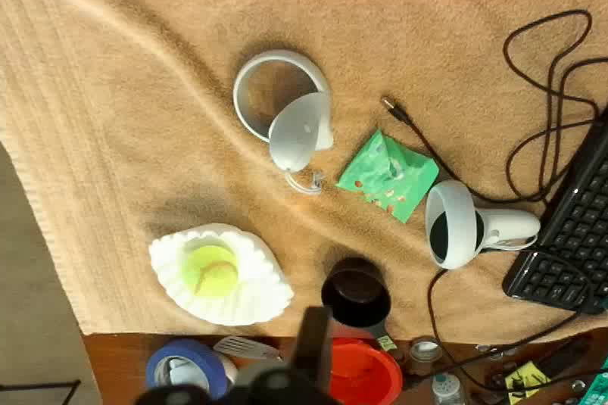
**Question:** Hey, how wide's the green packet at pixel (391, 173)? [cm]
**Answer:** 8.5 cm

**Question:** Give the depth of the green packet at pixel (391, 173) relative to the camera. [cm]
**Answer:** 58.0 cm

